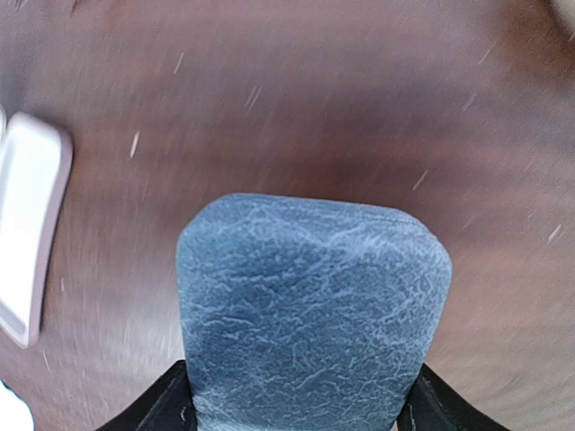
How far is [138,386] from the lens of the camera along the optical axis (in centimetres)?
16.8

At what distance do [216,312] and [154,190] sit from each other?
4.42 inches

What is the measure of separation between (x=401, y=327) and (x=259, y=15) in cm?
16.9

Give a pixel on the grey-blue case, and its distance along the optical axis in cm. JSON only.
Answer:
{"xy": [310, 305], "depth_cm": 6.8}

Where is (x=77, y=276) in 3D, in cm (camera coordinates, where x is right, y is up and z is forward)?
(-14.2, -4.2, 16.5)

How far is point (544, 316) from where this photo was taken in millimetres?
151

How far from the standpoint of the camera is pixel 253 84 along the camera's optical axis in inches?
5.99

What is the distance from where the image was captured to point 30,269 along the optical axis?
0.151 meters

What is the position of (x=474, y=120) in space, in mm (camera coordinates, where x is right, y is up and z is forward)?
(104, 53, 147)

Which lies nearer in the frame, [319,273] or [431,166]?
[319,273]

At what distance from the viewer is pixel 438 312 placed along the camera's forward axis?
0.068m

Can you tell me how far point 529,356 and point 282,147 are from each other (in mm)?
220

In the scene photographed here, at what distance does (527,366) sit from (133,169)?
0.294 metres

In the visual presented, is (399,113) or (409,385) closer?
(409,385)

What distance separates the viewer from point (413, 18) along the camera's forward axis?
5.69 inches

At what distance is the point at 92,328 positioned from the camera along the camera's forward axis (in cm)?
16.7

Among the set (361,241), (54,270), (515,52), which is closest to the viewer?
(361,241)

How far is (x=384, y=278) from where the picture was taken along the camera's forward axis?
0.066 meters
